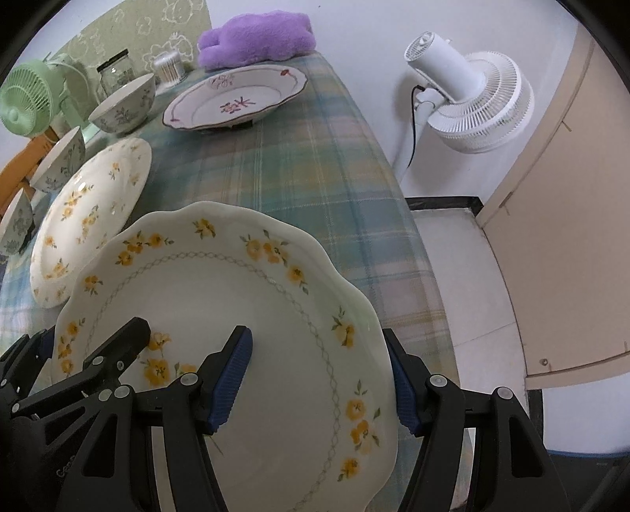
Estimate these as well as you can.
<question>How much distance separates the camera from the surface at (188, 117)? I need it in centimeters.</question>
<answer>The camera is 22.5 cm from the surface at (188, 117).</answer>
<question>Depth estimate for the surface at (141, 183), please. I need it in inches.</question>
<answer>The camera is 6.0 in from the surface at (141, 183).</answer>
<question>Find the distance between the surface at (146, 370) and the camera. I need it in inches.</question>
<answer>It's 4.4 in away.</answer>
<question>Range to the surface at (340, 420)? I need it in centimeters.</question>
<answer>Roughly 9.1 cm.</answer>
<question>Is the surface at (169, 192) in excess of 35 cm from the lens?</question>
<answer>no</answer>
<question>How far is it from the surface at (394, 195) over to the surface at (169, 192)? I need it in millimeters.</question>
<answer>197 mm</answer>
